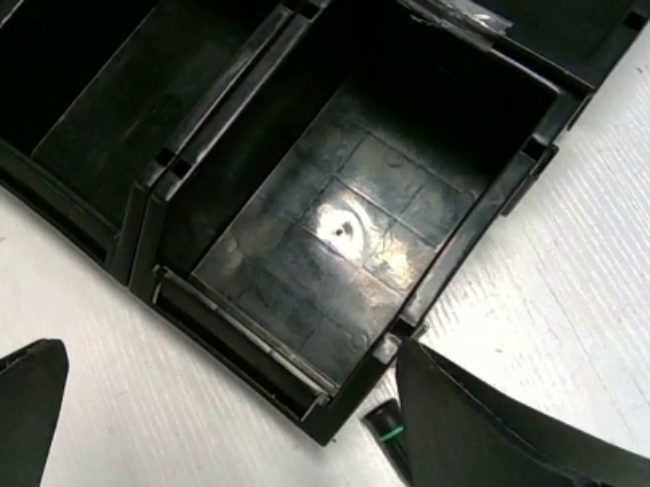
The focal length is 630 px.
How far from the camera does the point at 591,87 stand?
0.849 ft

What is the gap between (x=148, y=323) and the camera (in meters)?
0.323

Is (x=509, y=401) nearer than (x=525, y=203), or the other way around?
(x=509, y=401)

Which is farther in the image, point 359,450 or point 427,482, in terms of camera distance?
point 359,450

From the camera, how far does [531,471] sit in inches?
3.20

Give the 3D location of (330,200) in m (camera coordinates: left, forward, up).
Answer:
(-0.002, 0.338, 0.022)

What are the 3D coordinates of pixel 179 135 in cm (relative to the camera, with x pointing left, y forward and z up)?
(6.2, 26.6, 4.6)

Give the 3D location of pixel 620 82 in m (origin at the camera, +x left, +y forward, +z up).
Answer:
(-0.154, 0.354, 0.084)

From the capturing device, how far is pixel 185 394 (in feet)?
1.026

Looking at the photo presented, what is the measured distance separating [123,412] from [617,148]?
0.288 meters

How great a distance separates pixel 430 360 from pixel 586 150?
0.251 m

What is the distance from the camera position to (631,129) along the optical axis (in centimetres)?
34.6

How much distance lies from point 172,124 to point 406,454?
0.212 meters

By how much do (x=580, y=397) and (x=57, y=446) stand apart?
261 mm

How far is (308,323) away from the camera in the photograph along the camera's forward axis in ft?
1.049

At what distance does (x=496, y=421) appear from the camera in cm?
9.7

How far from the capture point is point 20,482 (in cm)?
11.5

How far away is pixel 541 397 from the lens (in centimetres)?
30.9

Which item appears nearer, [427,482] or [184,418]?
[427,482]

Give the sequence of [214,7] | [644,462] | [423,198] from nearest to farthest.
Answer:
1. [644,462]
2. [423,198]
3. [214,7]

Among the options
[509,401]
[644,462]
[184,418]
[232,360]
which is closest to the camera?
[644,462]

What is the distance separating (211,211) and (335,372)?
0.100 m

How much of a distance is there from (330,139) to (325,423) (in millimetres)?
155
